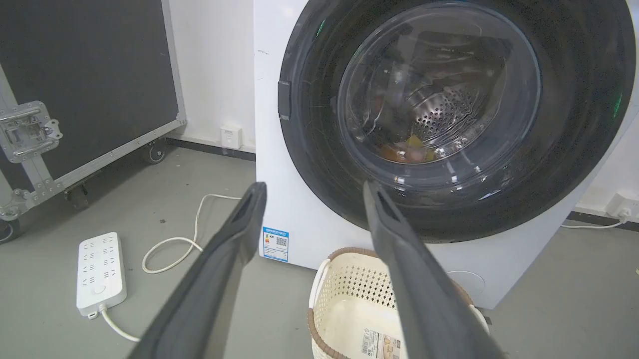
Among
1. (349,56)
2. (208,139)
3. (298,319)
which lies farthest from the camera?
(208,139)

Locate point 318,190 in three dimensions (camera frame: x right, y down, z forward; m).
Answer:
(-0.001, 0.032, 0.475)

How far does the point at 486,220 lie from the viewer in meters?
0.417

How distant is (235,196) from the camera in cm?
95.1

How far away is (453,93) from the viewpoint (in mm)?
407

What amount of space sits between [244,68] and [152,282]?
821 mm

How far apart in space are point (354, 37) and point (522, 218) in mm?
404

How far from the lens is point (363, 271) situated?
578mm

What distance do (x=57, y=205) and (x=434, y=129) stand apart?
3.995 feet

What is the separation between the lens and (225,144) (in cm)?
118.2

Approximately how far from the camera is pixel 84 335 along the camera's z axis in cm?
48.4

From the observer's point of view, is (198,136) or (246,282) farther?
(198,136)

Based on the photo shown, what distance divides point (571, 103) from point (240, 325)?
719 mm

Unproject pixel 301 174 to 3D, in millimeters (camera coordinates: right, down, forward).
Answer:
(-34, 1, 470)

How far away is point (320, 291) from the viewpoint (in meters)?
0.489

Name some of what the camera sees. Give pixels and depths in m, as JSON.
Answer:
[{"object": "washing machine door", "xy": [449, 119], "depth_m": 0.430}, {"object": "white washing machine", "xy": [310, 219], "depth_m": 0.564}]

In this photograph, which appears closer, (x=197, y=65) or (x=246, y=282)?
(x=246, y=282)

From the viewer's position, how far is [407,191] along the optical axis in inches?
18.54
